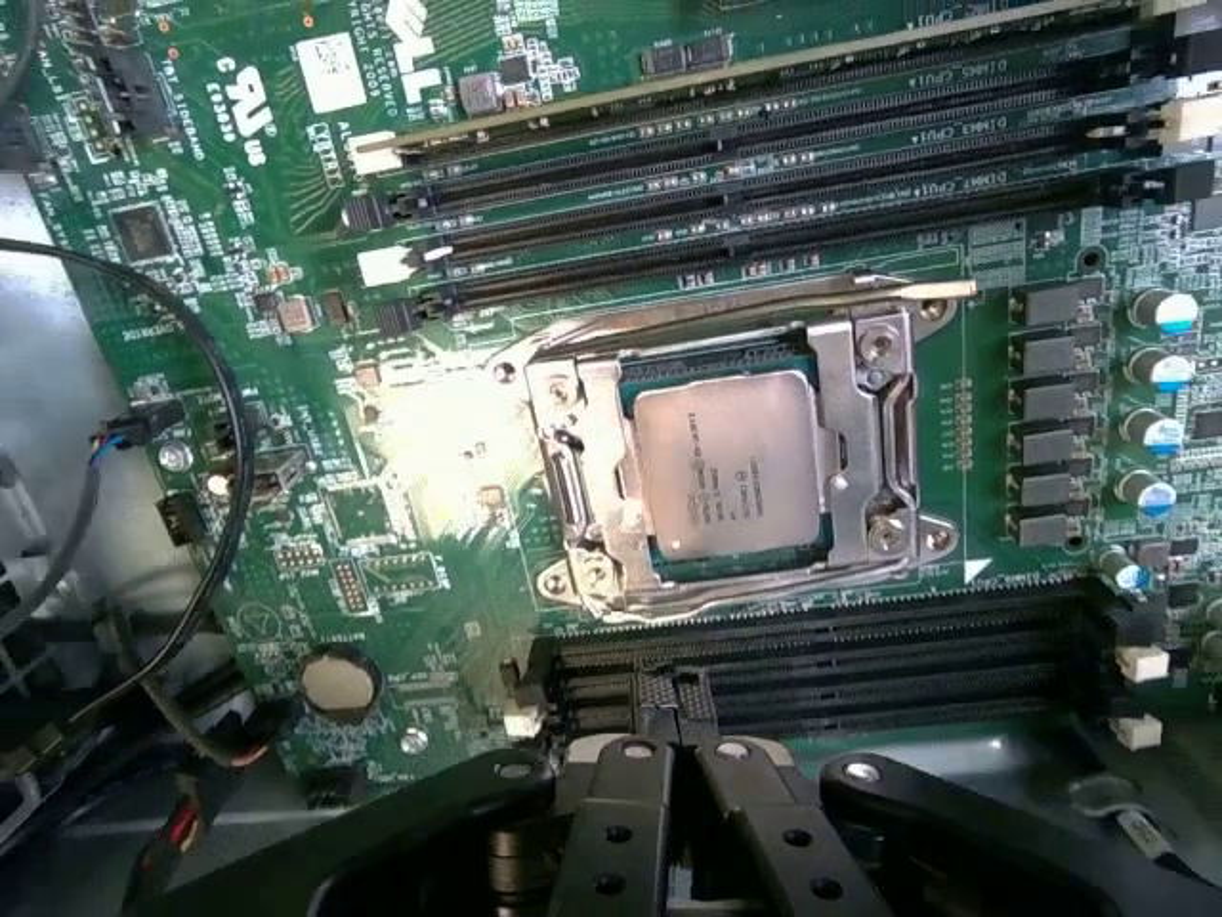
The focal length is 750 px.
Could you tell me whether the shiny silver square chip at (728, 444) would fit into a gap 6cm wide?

yep

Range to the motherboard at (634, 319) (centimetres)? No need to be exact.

16cm

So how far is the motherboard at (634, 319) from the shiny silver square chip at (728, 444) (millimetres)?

34mm

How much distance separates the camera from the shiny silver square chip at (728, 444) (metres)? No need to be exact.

0.17m

